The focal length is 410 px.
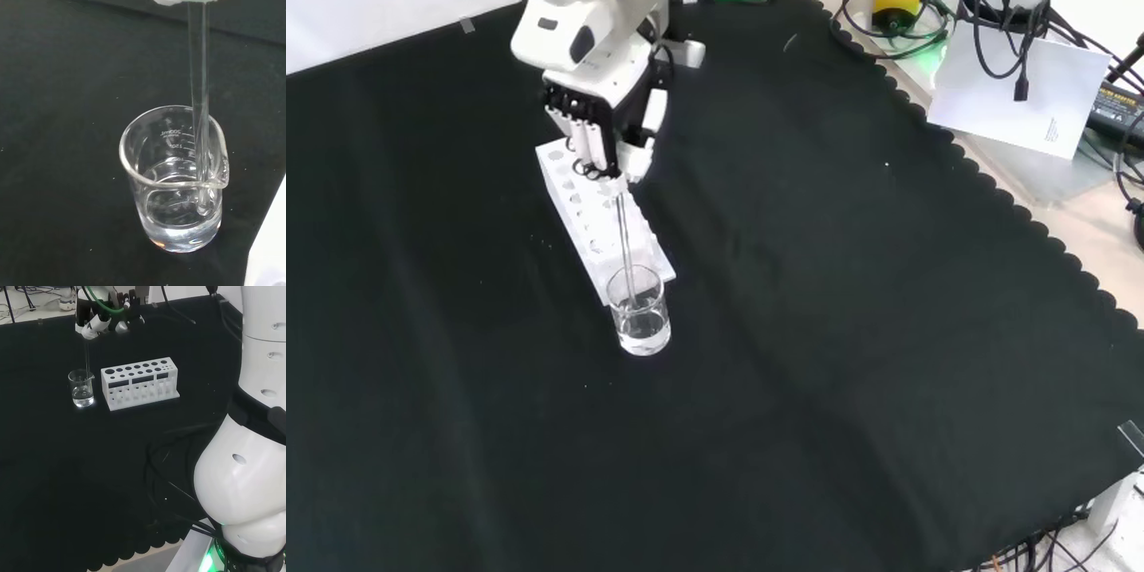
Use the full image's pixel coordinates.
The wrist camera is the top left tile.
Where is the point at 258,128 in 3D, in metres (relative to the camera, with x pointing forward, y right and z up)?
(0.383, 0.106, 0.014)

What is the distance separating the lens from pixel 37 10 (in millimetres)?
556

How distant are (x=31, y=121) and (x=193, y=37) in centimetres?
20.5

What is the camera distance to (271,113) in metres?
0.392

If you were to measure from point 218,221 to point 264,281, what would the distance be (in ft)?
0.210

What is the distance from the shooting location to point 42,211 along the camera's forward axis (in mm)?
359

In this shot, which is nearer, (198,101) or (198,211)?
(198,211)

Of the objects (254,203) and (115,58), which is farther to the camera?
(115,58)

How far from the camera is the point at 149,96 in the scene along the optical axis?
1.404ft

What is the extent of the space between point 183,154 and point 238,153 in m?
0.074

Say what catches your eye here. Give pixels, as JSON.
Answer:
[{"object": "thin glass rod", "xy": [199, 94]}, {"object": "clear glass beaker", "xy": [175, 180]}]

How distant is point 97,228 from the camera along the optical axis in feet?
1.120

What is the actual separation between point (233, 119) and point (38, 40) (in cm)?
27.0

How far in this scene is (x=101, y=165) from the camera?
1.248 ft

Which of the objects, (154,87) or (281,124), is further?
(154,87)

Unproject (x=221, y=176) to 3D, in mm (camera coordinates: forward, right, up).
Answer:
(252, 48, -21)

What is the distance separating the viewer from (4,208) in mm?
366

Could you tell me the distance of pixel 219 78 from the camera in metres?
0.430
